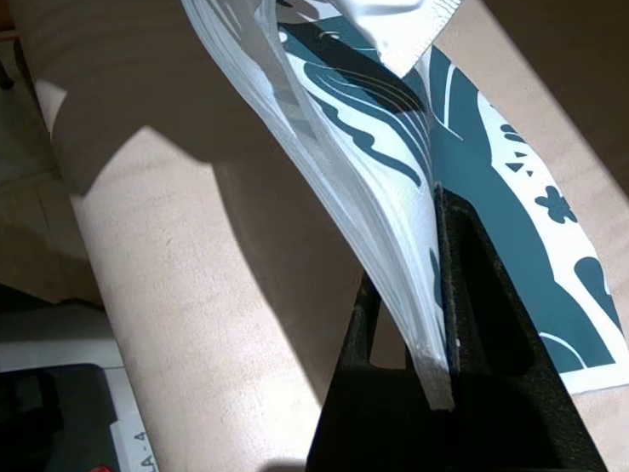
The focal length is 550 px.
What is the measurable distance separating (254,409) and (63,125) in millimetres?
145

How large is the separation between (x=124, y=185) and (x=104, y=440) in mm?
536

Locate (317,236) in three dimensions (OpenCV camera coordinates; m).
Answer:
(0.002, 0.000, 0.213)

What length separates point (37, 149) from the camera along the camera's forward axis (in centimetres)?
111.0

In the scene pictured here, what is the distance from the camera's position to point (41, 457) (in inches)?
26.54

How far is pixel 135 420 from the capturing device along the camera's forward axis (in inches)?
26.44

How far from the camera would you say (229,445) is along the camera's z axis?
184 millimetres

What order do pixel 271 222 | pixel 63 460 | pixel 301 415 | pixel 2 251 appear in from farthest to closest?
1. pixel 2 251
2. pixel 63 460
3. pixel 271 222
4. pixel 301 415

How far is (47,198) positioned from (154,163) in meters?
0.940

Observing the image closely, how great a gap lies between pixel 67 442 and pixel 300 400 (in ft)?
1.921

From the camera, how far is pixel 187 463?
18.6cm

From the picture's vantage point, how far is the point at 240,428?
186 mm

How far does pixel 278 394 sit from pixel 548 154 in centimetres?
15.2

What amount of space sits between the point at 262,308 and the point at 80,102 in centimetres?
12.0

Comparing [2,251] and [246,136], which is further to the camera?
[2,251]

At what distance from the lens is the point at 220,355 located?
19.5cm

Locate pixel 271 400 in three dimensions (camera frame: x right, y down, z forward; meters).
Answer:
(-0.014, 0.055, 0.189)

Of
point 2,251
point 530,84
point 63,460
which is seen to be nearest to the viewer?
point 530,84

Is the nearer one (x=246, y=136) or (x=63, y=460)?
(x=246, y=136)

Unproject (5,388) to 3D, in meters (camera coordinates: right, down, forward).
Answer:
(-0.363, 0.181, 0.703)

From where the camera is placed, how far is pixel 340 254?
21.1 centimetres

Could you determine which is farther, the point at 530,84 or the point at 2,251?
the point at 2,251

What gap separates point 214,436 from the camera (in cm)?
18.6
